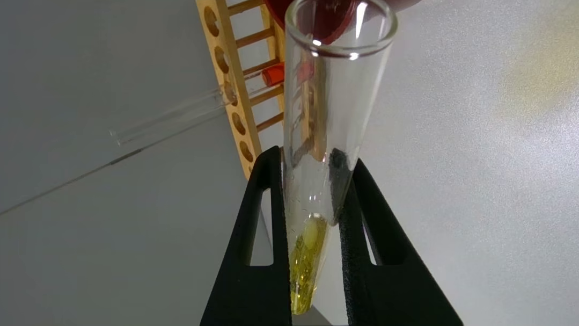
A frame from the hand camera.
sensor-to-point [199, 252] distance (mm): 623
point [225, 230] depth (from camera) (mm): 642
depth of point [76, 2] (mm): 397
dist point [390, 151] to point [225, 230] (mm): 417
